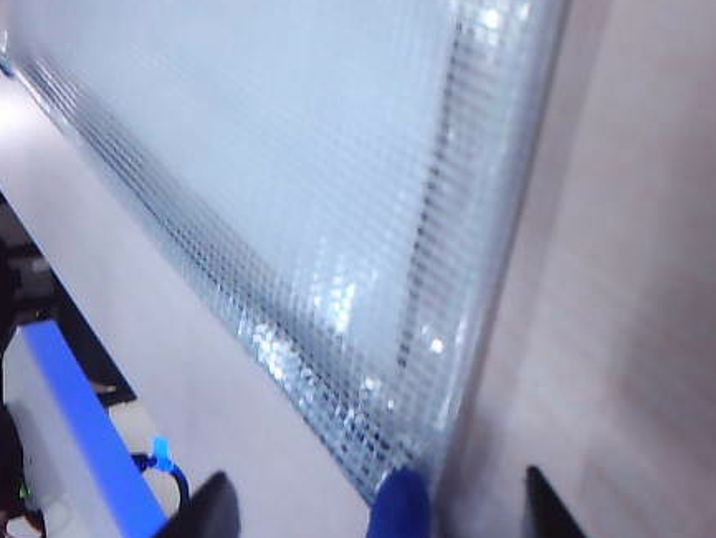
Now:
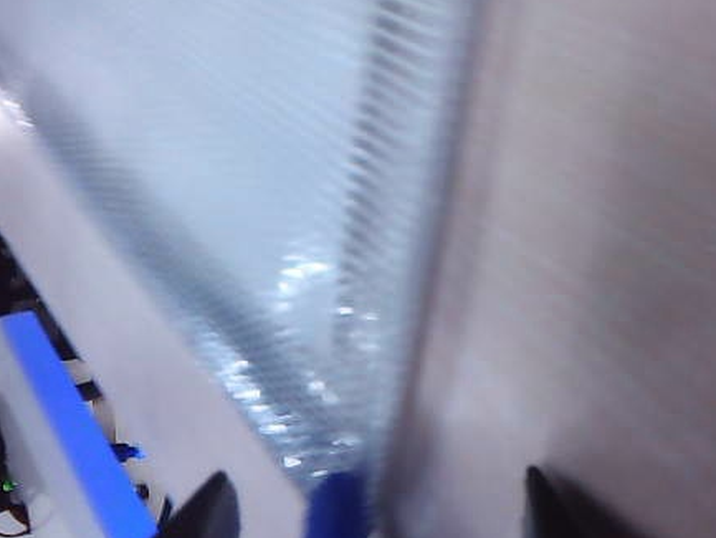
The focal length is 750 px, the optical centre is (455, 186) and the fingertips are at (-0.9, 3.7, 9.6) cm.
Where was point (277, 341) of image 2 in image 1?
[338, 350]
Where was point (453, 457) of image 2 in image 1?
[509, 459]
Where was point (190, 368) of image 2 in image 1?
[247, 375]
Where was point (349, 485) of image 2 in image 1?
[415, 484]
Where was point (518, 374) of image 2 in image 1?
[577, 383]
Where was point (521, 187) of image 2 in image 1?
[584, 216]
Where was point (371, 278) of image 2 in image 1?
[437, 292]
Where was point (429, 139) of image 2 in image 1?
[500, 169]
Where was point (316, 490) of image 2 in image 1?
[381, 489]
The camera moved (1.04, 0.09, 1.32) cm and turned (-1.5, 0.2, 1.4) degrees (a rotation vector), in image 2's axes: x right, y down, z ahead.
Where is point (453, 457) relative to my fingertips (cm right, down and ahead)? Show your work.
Match in image 1: (509, 459)
Lens distortion: small
Without the rotation = (509, 459) rotated by (1.5, -0.2, -1.4) degrees = (512, 436)
Parallax in x = 512 - 453 = 59 px
Pixels from centre = 512 - 455 = 57 px
Depth = (focal length * move right - pixels from centre * move ahead) / parallax = (750 * 1.04 - 57 * 1.32) / 59 = (780 - 75.24) / 59 = 704.76 / 59 = 11.9 cm
Right of the camera = (x - centre x) * depth / focal length = (453 - 455) * 11.9 / 750 = 0.0 cm
Down from the camera = (y - centre y) * depth / focal length = (457 - 186) * 11.9 / 750 = 4.3 cm
From the fingertips = (right, down, depth) - fingertips = (0.0, 4.3, 11.9) - (-0.9, 3.7, 9.6) = (0.9, 0.6, 2.3) cm
Is that point where the fingertips would close? no
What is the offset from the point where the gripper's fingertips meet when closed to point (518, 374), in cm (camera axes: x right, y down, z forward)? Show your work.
Match in image 1: (577, 383)
Lens distortion: small
Without the rotation = (577, 383) rotated by (1.5, -0.2, -1.4) degrees = (578, 359)
Parallax in x = 578 - 518 = 60 px
Pixels from centre = 578 - 455 = 123 px
Depth = (focal length * move right - pixels from centre * move ahead) / parallax = (750 * 1.04 - 123 * 1.32) / 60 = (780 - 162.36) / 60 = 617.64 / 60 = 10.3 cm
Right of the camera = (x - centre x) * depth / focal length = (518 - 455) * 10.3 / 750 = 0.9 cm
Down from the camera = (y - centre y) * depth / focal length = (374 - 186) * 10.3 / 750 = 2.6 cm
From the fingertips = (right, down, depth) - fingertips = (0.9, 2.6, 10.3) - (-0.9, 3.7, 9.6) = (1.8, -1.1, 0.7) cm
Is that point where the fingertips would close? maybe
